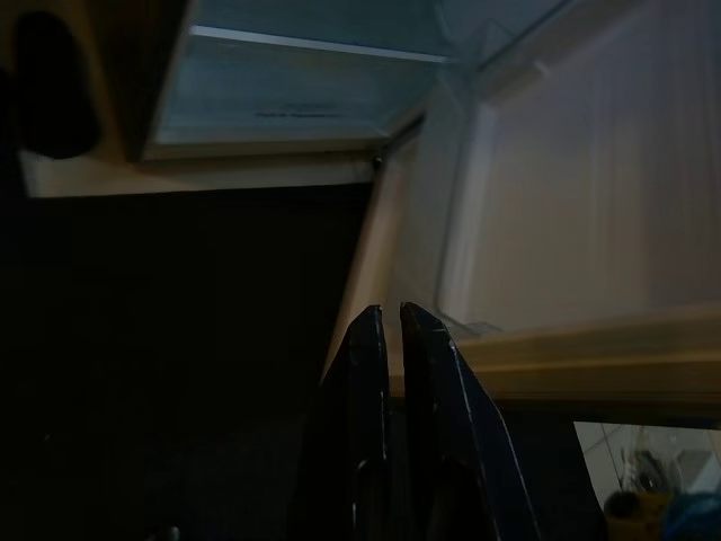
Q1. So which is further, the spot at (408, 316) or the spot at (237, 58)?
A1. the spot at (237, 58)

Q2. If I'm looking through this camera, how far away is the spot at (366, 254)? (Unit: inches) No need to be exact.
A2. 32 in

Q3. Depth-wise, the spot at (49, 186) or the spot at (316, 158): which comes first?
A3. the spot at (49, 186)

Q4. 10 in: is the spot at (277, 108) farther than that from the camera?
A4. yep

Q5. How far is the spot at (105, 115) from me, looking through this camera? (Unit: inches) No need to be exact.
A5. 27 in

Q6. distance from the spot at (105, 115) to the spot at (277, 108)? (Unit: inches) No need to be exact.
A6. 10 in

